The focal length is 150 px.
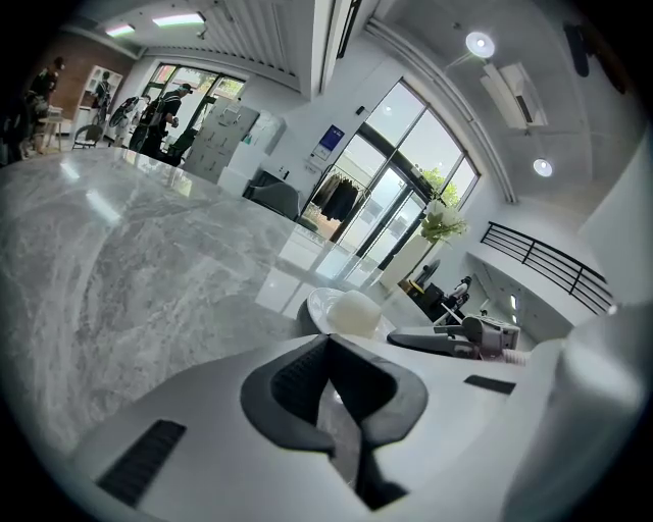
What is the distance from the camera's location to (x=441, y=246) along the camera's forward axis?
353.4cm

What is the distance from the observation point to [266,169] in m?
2.520

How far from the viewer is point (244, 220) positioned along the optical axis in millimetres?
303

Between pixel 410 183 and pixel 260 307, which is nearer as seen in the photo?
pixel 260 307

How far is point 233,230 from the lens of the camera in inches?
9.56

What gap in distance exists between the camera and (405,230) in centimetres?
365.5

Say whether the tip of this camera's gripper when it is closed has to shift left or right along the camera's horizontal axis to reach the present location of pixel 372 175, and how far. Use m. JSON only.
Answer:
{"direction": "right", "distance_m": 1.010}

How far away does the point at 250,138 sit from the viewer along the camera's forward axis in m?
2.021

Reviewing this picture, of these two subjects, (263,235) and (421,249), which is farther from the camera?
(421,249)

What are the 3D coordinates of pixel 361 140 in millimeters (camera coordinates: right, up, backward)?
(743, 2514, -2690)

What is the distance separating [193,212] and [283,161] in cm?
294.9

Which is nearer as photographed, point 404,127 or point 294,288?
point 294,288

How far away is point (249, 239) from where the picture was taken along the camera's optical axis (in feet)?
0.839

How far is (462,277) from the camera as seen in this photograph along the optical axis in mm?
4086

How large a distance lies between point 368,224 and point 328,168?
158.6 centimetres

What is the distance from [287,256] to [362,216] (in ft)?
11.298

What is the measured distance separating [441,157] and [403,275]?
4.416 m

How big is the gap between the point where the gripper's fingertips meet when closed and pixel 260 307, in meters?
0.088

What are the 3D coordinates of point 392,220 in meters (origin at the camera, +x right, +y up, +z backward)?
(1.609, 0.980, -3.520)

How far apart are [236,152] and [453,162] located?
4941 mm

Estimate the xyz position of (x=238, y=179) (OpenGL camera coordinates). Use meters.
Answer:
(-1.407, 1.308, -2.130)

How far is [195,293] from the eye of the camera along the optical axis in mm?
115

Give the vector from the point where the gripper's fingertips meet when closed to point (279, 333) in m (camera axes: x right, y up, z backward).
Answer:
(-0.054, -0.018, -0.030)

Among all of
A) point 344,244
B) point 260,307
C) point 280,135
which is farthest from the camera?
point 344,244

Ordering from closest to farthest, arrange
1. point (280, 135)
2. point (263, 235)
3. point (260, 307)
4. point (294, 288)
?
point (260, 307) → point (294, 288) → point (263, 235) → point (280, 135)

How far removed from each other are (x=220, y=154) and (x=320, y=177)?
71.43 inches

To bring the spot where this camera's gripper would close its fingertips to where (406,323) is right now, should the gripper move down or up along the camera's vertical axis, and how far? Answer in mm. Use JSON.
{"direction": "down", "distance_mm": 110}
